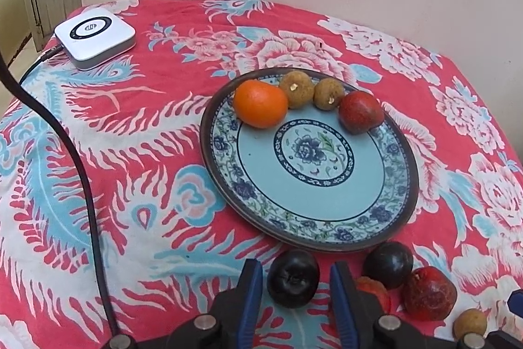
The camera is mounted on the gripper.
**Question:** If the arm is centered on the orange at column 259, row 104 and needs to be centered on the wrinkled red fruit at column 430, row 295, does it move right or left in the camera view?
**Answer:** right

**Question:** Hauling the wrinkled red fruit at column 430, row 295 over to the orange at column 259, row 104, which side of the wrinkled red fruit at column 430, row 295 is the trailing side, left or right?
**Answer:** right

